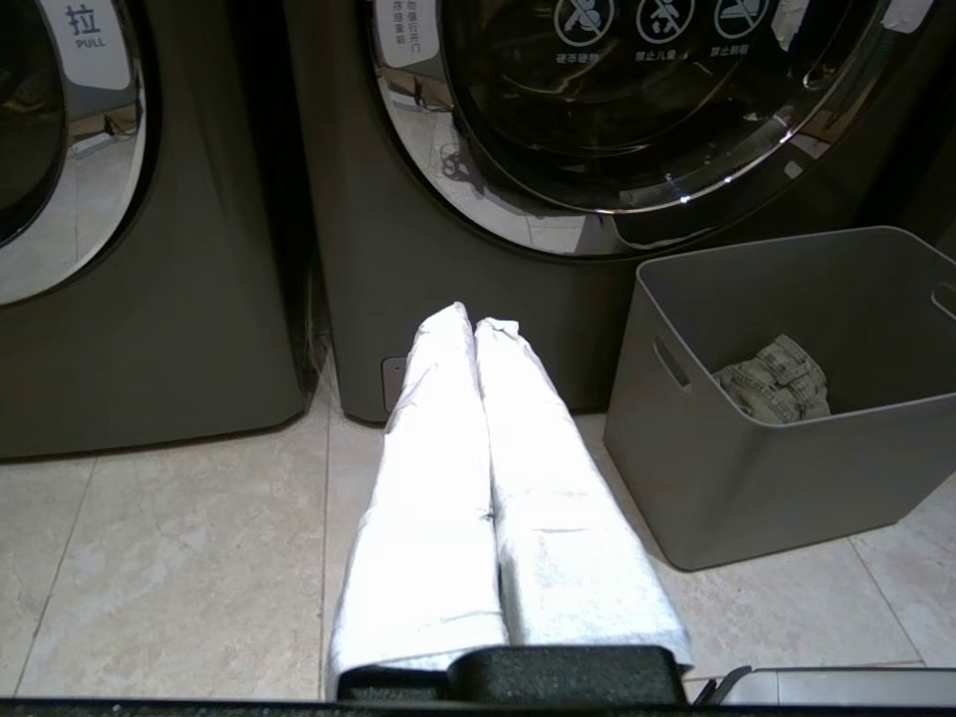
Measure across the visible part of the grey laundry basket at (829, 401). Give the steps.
True span ≈ 36.5 cm
Edge pixels: (794, 237), (858, 530)
Span in the image = √((858 - 794)² + (530 - 237)²) = 300 px
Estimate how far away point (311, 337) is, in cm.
95.5
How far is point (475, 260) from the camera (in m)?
0.748
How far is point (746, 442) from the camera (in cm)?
59.6
